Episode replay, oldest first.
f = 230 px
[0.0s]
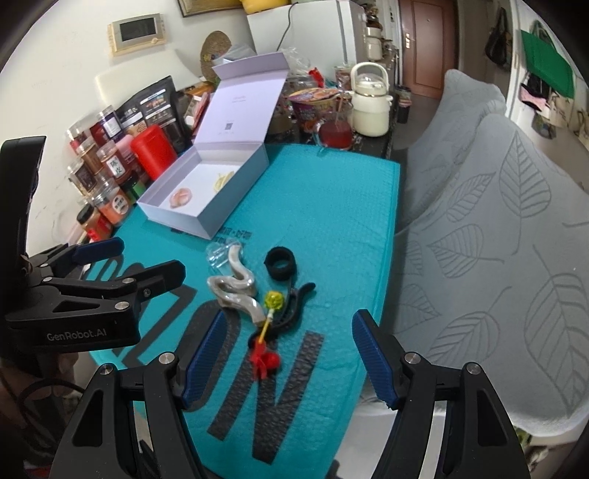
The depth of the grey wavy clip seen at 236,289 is 281 millimeters.
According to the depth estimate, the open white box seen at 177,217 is 375 millimeters from the camera.
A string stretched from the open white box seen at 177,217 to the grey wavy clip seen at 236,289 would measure 199 millimeters.
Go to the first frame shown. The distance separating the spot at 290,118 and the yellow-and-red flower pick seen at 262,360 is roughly 628 millimeters.
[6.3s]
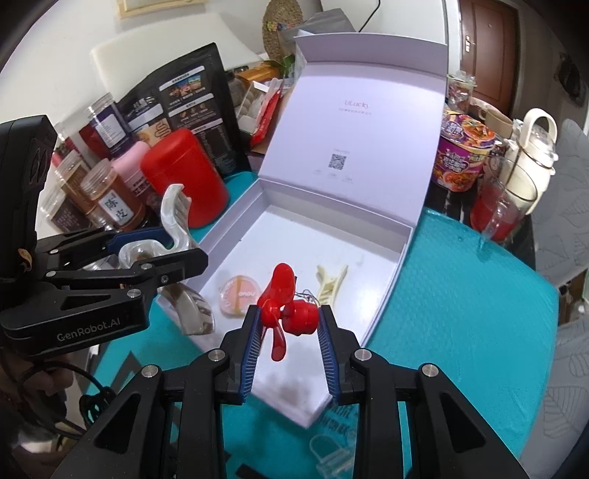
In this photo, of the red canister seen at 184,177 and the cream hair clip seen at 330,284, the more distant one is the red canister.
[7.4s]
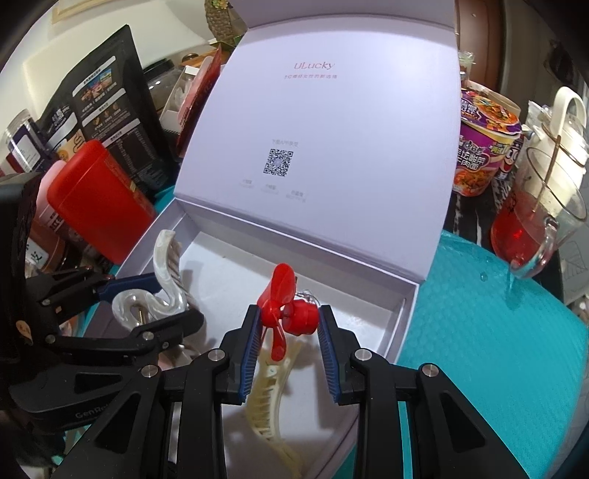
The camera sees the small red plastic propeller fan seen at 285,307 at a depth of 109 millimeters.
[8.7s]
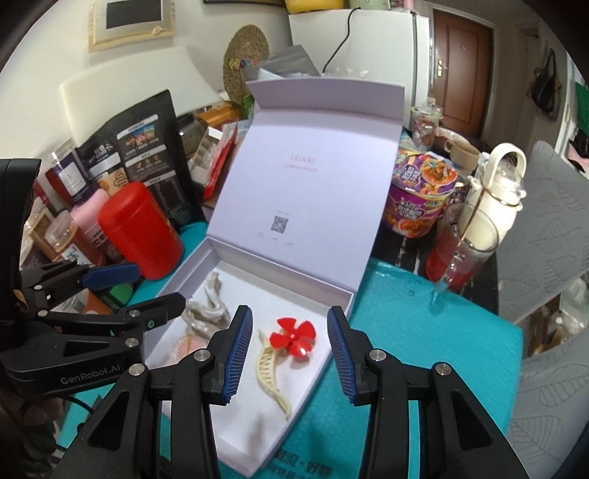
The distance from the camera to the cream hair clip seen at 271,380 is 224 millimeters.
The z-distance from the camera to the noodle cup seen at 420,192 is 268 millimeters.
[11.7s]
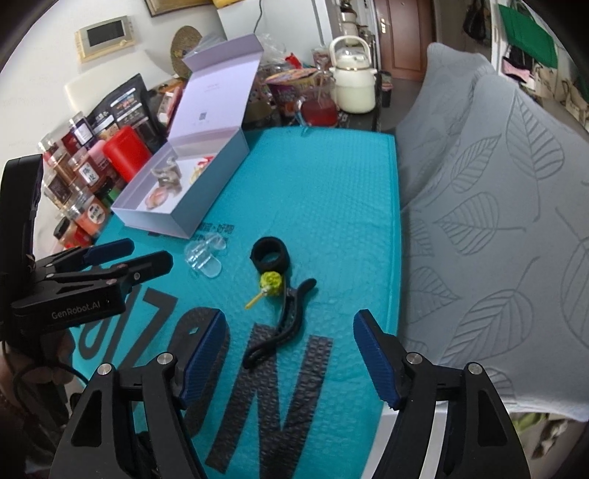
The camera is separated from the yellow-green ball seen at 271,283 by 230 millimeters.
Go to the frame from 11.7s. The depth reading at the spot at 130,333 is 253 millimeters.
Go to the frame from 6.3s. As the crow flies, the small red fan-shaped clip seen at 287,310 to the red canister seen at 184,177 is 281 millimeters.
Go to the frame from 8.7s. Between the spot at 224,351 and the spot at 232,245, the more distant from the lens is the spot at 232,245.
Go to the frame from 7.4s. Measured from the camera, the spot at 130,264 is 176 millimeters away.
